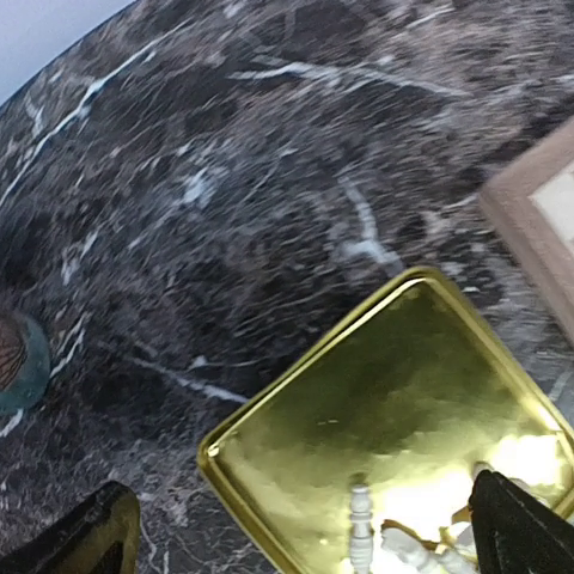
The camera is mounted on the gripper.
Operator: How far must the arm move sideways so the gripper is aligned with the gold tray at (408, 395)?
Options: left 6 cm | right 6 cm
Robot: right 6 cm
Operator: Please estimate how far the gold tray at (408, 395) lies ahead of the gripper tips along its pointing axis.
Options: 43 cm | 11 cm | 22 cm
Robot: 11 cm
